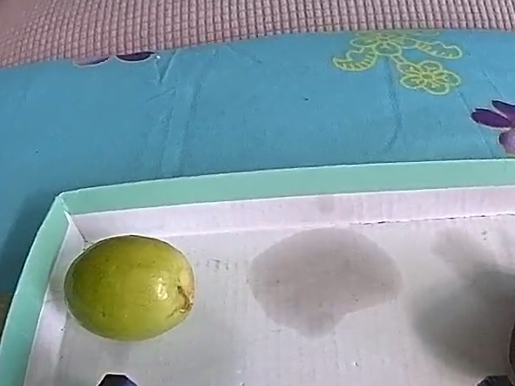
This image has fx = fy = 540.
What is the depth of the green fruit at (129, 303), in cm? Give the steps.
Physical span ≈ 3.8 cm
Edges: (129, 235), (129, 340)
Span in pixels = 340 - 235 = 105 px
Distance from the camera = focal length * physical span / span in pixels = 540 * 3.8 / 105 = 19.5 cm
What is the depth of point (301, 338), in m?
0.200
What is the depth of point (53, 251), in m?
0.208
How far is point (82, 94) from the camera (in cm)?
31.2
